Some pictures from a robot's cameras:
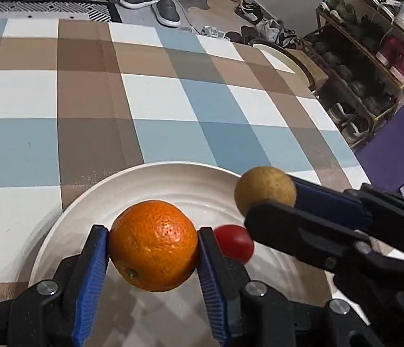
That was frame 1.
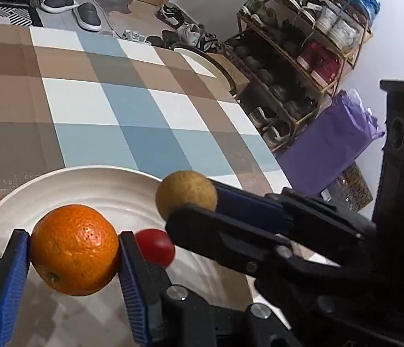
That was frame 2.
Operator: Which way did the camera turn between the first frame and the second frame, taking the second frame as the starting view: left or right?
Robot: left
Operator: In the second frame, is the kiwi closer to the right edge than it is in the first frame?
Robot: no
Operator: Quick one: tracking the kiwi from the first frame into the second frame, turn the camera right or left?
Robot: left
